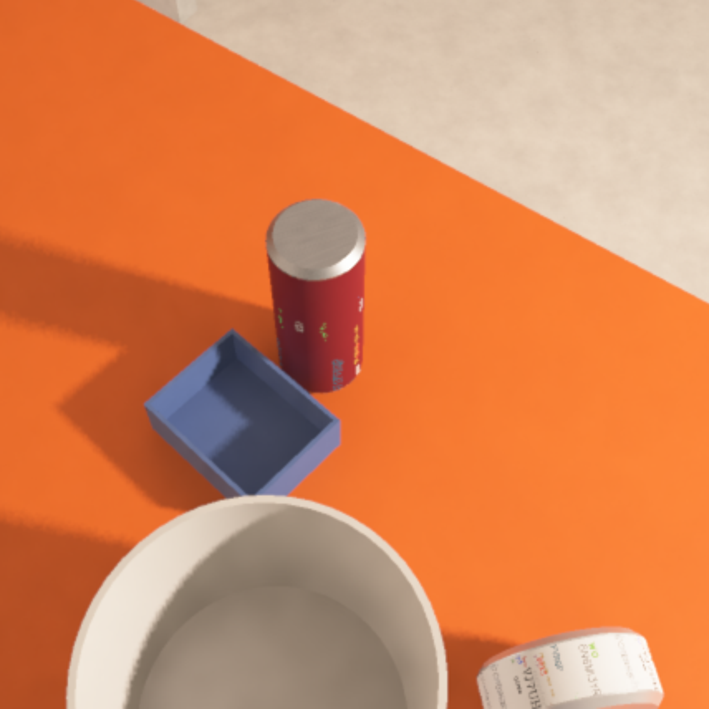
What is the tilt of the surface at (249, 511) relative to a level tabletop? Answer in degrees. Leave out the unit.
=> 86
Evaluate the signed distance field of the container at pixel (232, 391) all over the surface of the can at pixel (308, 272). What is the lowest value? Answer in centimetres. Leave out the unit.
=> 0.8
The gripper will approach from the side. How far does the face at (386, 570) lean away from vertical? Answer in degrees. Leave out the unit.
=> 3
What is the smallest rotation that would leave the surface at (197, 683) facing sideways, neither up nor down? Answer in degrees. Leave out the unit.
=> 90
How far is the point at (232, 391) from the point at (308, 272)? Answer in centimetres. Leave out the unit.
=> 14.0
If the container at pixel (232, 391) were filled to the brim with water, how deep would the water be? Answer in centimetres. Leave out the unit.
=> 3.0
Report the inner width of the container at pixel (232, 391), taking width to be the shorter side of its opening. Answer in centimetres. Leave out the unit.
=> 6.6
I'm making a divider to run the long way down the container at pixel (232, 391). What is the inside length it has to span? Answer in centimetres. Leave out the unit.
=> 8.6
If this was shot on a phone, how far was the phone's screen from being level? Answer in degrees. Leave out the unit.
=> 30
